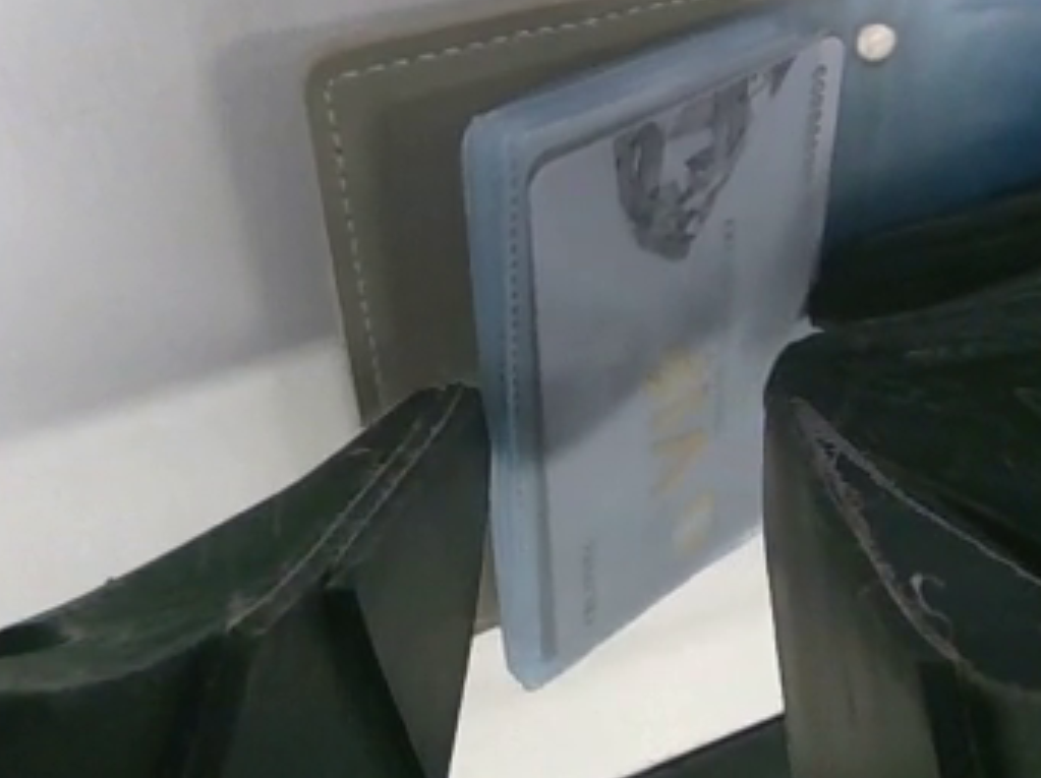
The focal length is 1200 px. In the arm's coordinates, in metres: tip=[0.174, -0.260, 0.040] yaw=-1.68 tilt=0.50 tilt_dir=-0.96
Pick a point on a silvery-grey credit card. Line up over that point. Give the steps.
Silvery-grey credit card: pixel (645, 199)
Where the gripper would land: (604, 387)
Gap right in the image ≈ 0.007 m
Gap up in the image ≈ 0.024 m
Image right, in the arm's axes = (cos(yaw), sin(yaw)) = (cos(-1.68), sin(-1.68)) = (-0.109, -0.994)
Image up, in the arm's axes = (-sin(yaw), cos(yaw)) = (0.994, -0.109)
Move = gap right · image right + gap up · image up = 0.007 · (-0.109, -0.994) + 0.024 · (0.994, -0.109) = (0.023, -0.010) m
Target = tip + move = (0.174, -0.260) + (0.023, -0.010) = (0.197, -0.270) m
Distance to move = √(0.023² + (-0.010)²) = 0.025 m
Lined up before the move (within 0.02 m)? 0.025 ≥ 0.02, so no
